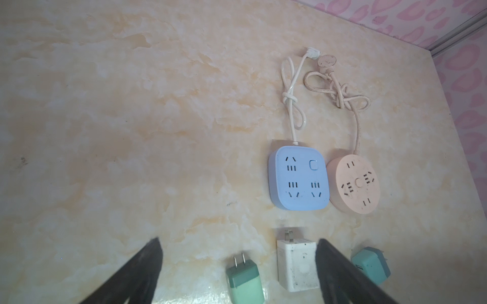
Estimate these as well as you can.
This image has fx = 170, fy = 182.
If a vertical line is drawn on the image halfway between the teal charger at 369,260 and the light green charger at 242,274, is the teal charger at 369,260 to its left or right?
right
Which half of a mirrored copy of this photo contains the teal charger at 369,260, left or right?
left
